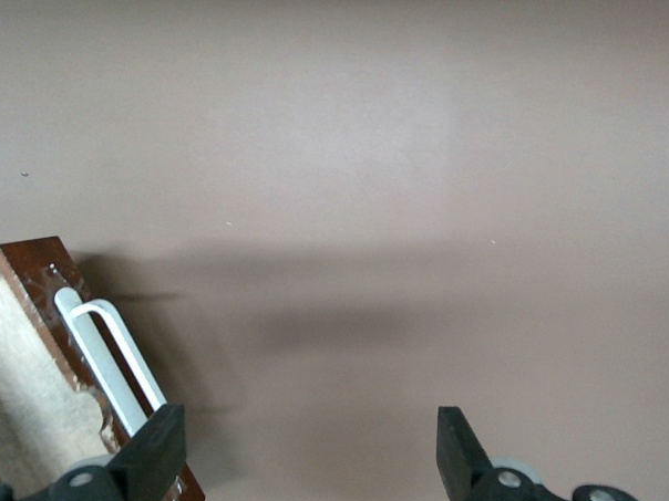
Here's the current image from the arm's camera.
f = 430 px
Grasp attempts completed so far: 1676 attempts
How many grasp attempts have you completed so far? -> I have completed 1676 grasp attempts so far.
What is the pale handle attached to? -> The brown wooden edge.
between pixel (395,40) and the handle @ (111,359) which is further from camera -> pixel (395,40)
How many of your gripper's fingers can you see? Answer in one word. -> Two
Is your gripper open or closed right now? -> It is open.
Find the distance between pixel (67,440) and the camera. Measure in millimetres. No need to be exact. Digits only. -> 459
